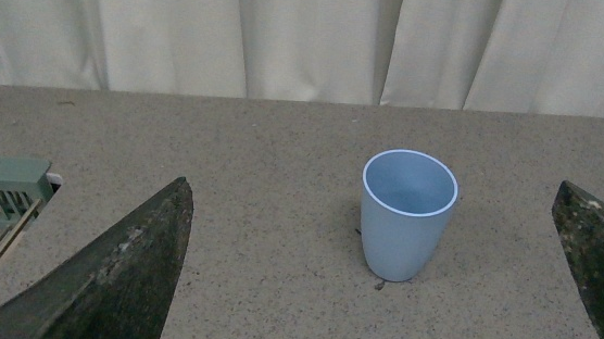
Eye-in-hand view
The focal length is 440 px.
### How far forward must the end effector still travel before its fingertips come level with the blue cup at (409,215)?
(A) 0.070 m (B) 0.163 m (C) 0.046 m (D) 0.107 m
B

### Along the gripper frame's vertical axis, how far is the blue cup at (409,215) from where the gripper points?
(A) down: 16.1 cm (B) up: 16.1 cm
A

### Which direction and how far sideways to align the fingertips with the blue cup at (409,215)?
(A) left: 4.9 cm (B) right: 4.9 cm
B

